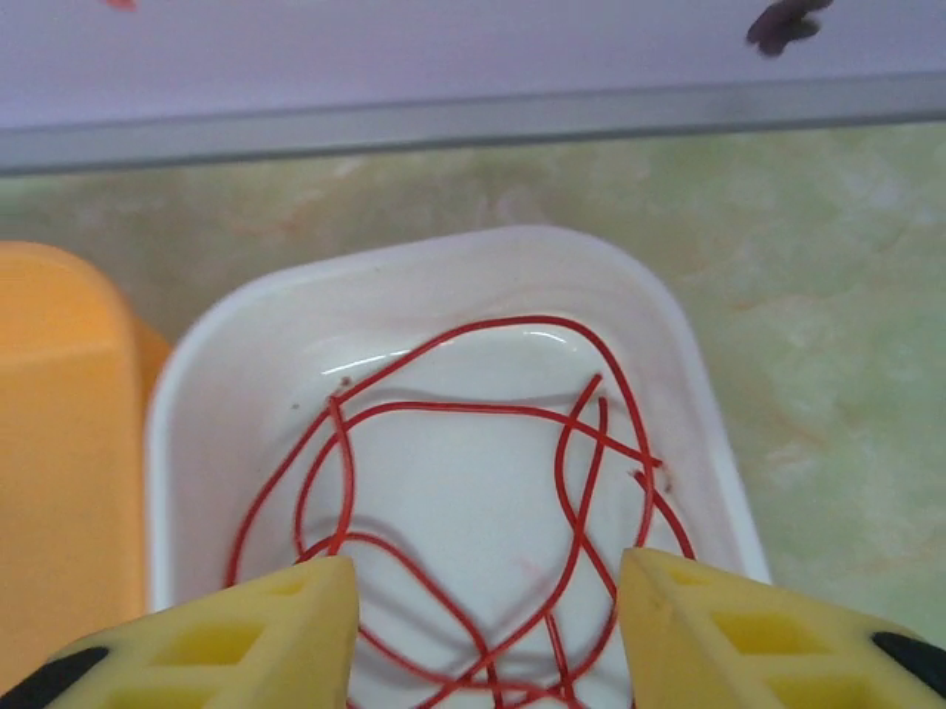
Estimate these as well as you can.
camera-to-white plastic tub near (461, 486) distance: 220 millimeters.
the orange bin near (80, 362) lateral offset relative to the gripper: 167 millimeters to the left.
remaining stroke from the jaw tips to the orange bin: 145 millimeters.
the white plastic tub lateral position vs fingertips: 8 millimeters to the left.
